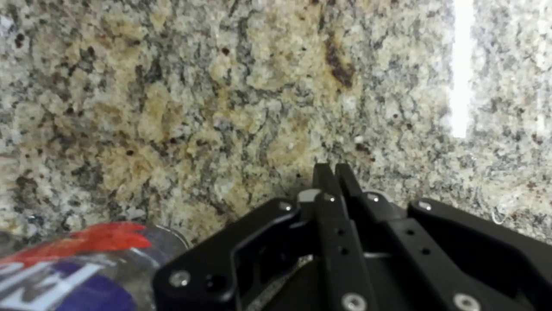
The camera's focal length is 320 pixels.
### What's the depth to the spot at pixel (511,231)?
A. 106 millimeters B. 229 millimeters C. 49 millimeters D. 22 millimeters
A

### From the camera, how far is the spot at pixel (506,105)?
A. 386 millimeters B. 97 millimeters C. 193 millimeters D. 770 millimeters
C

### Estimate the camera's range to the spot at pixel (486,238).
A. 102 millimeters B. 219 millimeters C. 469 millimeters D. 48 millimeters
A

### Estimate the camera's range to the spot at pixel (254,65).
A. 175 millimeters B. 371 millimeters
A

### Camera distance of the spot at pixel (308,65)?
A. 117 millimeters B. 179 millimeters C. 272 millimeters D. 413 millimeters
B

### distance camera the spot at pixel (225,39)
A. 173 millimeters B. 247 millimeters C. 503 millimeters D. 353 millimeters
A

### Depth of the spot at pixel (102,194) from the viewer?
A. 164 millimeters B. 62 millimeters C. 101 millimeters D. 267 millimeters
A

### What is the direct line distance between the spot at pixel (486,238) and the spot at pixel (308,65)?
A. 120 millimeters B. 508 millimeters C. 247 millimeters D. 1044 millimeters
A

